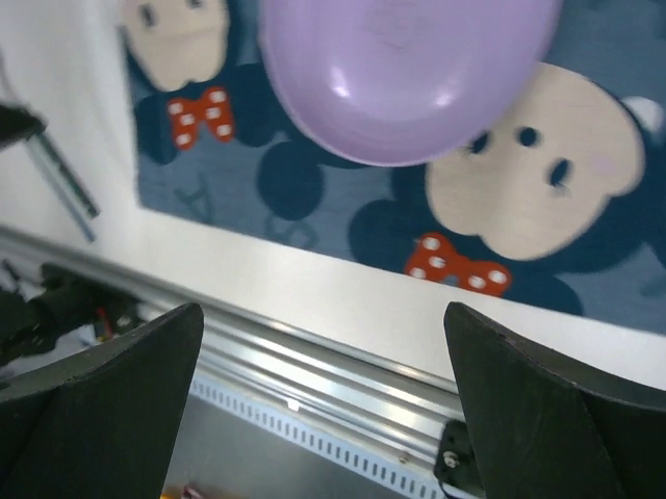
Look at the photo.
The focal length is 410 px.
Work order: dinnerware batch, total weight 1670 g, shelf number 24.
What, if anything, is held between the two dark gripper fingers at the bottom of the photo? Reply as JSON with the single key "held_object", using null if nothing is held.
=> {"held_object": null}
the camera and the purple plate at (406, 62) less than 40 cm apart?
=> Yes
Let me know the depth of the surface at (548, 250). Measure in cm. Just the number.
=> 29.1
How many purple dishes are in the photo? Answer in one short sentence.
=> There is one purple dish.
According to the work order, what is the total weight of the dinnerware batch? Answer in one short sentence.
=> The total weight of the dinnerware batch is 1670 g.
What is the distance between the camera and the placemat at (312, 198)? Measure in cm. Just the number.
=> 36.5
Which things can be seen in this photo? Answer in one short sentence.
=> In view are a purple dish, a dark blue mat with cartoon faces and red bows, a white tabletop, a metal rail and two dark gripper fingers.
